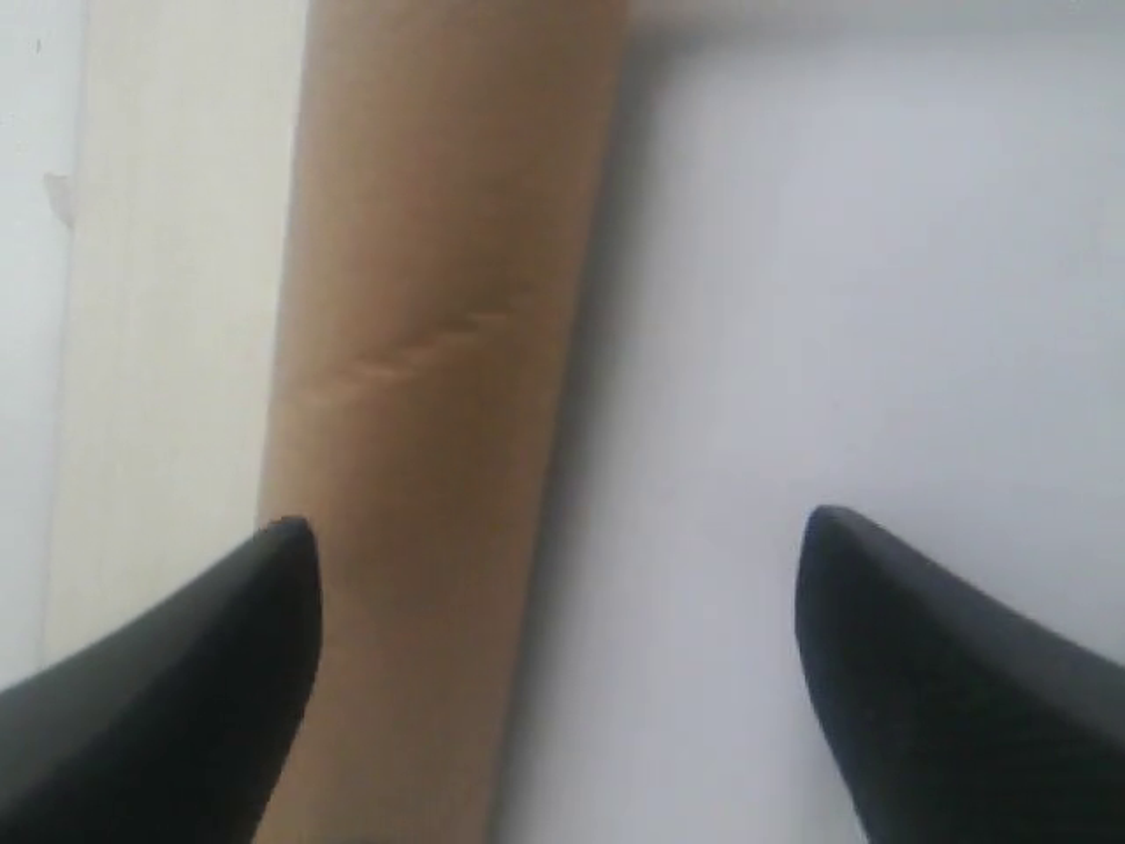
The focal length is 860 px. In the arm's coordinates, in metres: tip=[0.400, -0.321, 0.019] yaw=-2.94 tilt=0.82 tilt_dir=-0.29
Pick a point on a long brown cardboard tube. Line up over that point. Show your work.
Long brown cardboard tube: pixel (442, 405)
Where the gripper would land: (725, 568)
Error right in the picture ≈ -0.032 m
Error up in the picture ≈ 0.028 m
Picture right, in the arm's axes = (cos(yaw), sin(yaw)) = (cos(-2.94), sin(-2.94)) = (-0.980, -0.200)
Picture up, in the arm's axes = (-sin(yaw), cos(yaw)) = (0.200, -0.980)
Move = error right * picture right + error up * picture up = -0.032 * (-0.980, -0.200) + 0.028 * (0.200, -0.980) = (0.037, -0.021) m
Target = tip + move = (0.400, -0.321) + (0.037, -0.021) = (0.437, -0.342) m
Distance to move = sqrt(0.037^2 + (-0.021)^2) = 0.043 m
Lined up before the move (within 0.02 m)? 0.043 >= 0.02, so no
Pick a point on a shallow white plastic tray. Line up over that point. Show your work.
Shallow white plastic tray: pixel (844, 317)
Where the gripper would land: (725, 568)
Error right in the picture ≈ 0.021 m
Error up in the picture ≈ 0.043 m
Picture right, in the arm's axes = (cos(yaw), sin(yaw)) = (cos(-2.94), sin(-2.94)) = (-0.980, -0.200)
Picture up, in the arm's axes = (-sin(yaw), cos(yaw)) = (0.200, -0.980)
Move = error right * picture right + error up * picture up = 0.021 * (-0.980, -0.200) + 0.043 * (0.200, -0.980) = (-0.012, -0.046) m
Target = tip + move = (0.400, -0.321) + (-0.012, -0.046) = (0.388, -0.367) m
Distance to move = sqrt((-0.012)^2 + (-0.046)^2) = 0.048 m
Lined up before the move (within 0.02 m)? 0.048 >= 0.02, so no
